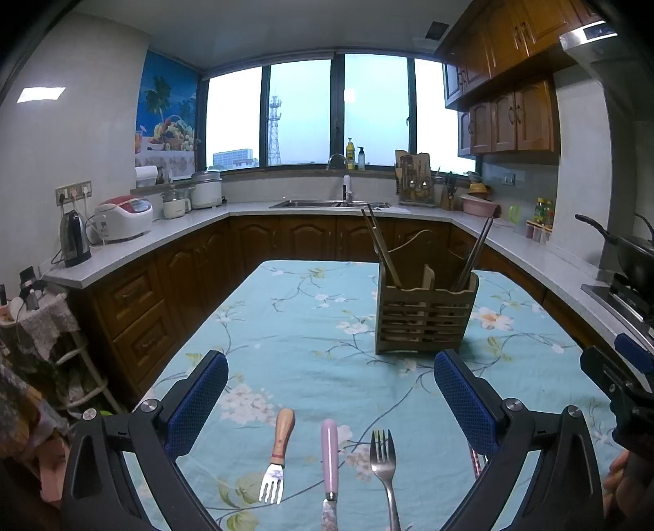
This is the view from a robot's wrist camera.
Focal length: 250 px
100 centimeters — is the surface at [268, 164] closer than that to the camera? True or false?
False
How far does the surface at [340, 289] lie from the point of view of this shot? I need it in centimeters. Digits only.
63.7
Determine whether the rice cooker at pixel [123, 219] is positioned farther from the camera than the surface at [418, 225]. True or false?
False
At which pixel can you see a pink-handled knife, and how far away, in centimeters?
[329, 462], 23.2 centimeters
Locate the slatted wooden utensil holder and estimate the distance from the camera (centimeters).
[425, 317], 36.2 centimeters
Next: the surface at [332, 394] or the floral tablecloth at pixel [303, 327], which is closer to the camera?
surface at [332, 394]
